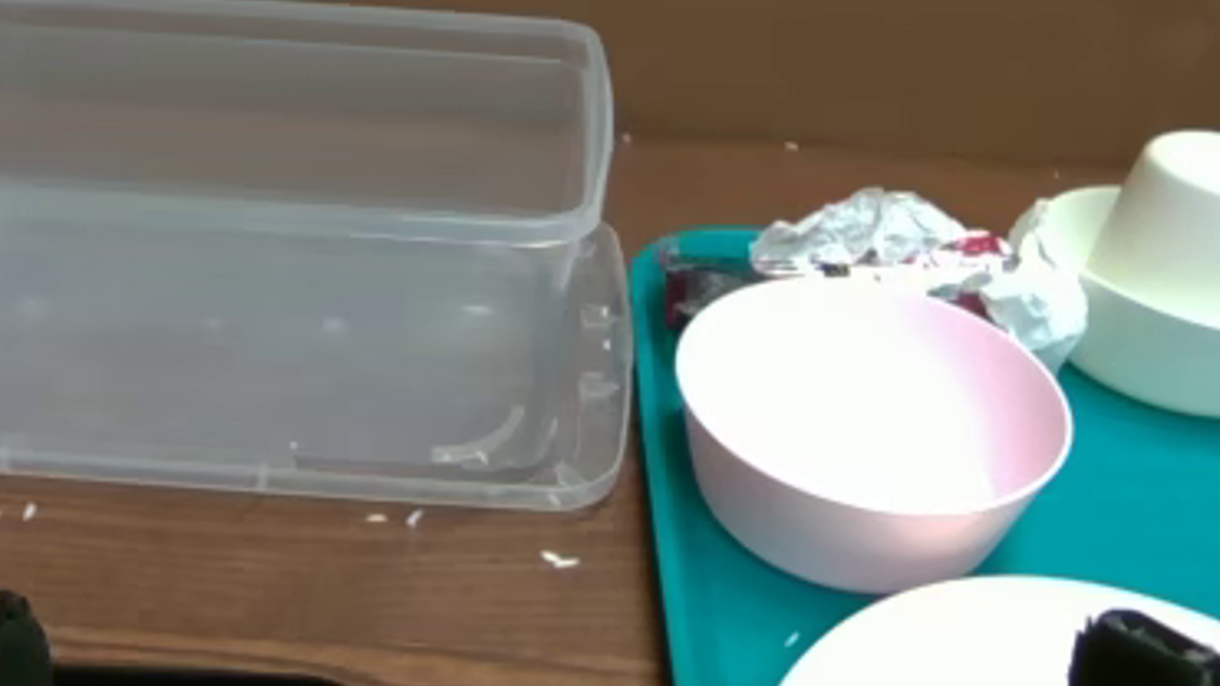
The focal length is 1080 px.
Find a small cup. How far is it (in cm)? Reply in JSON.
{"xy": [1201, 235], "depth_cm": 38.4}
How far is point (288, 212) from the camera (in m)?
0.29
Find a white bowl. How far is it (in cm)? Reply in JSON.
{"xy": [878, 420], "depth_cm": 37.4}
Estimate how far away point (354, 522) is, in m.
0.34
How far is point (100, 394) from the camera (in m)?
0.33
